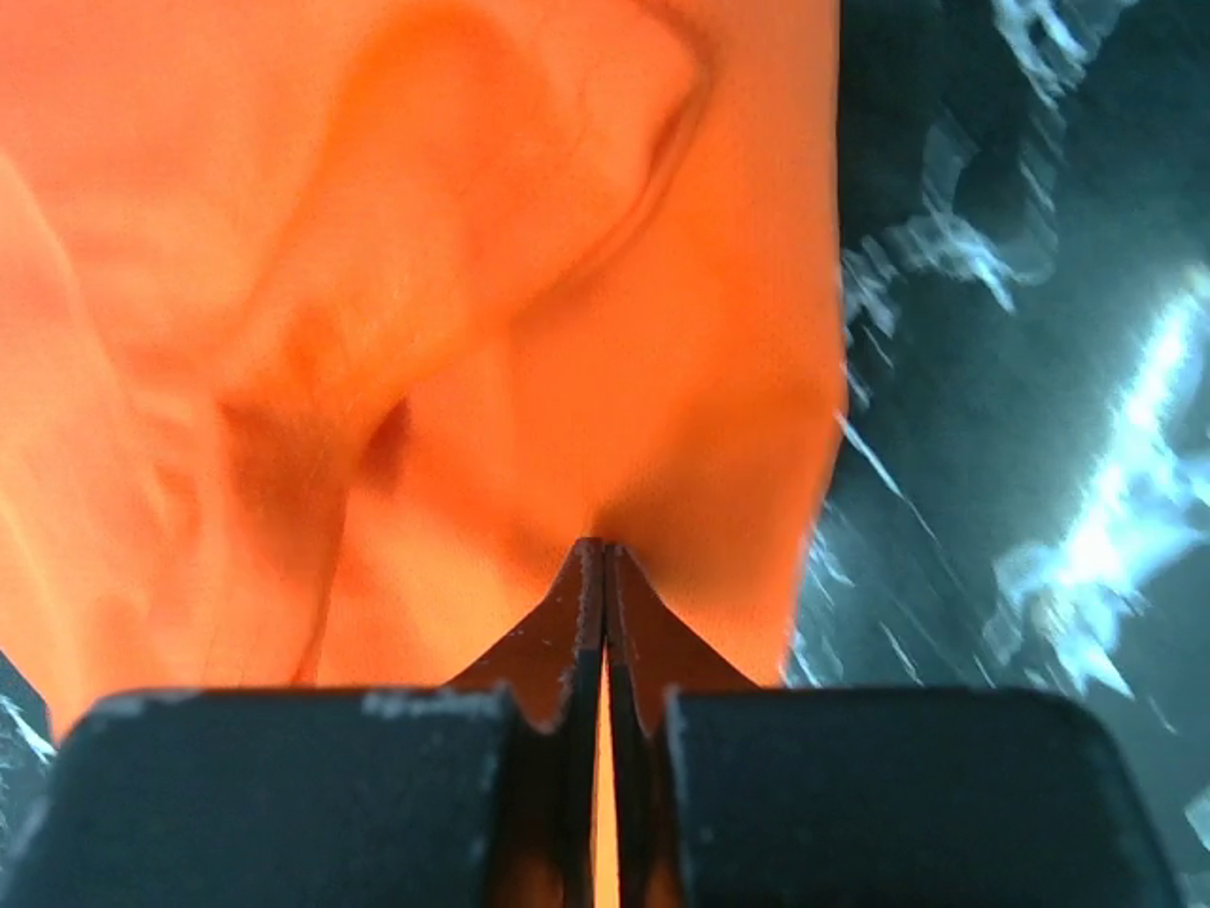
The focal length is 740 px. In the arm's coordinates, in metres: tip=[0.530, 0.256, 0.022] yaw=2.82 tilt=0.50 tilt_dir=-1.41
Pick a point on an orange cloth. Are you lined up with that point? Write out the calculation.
Orange cloth: at (397, 297)
Where the gripper would land: (606, 553)
Offset right in the image ≈ -0.035 m
Offset up in the image ≈ 0.052 m
Image right, in the arm's axes = (cos(yaw), sin(yaw)) = (cos(2.82), sin(2.82)) = (-0.949, 0.316)
Image up, in the arm's axes = (-sin(yaw), cos(yaw)) = (-0.316, -0.949)
Move = offset right * image right + offset up * image up = -0.035 * (-0.949, 0.316) + 0.052 * (-0.316, -0.949) = (0.017, -0.060) m
New position = tip + move = (0.530, 0.256) + (0.017, -0.060) = (0.547, 0.196) m
Distance to move = sqrt(0.017^2 + (-0.060)^2) = 0.062 m
Lined up (within 0.02 m)? 0.062 >= 0.02, so no
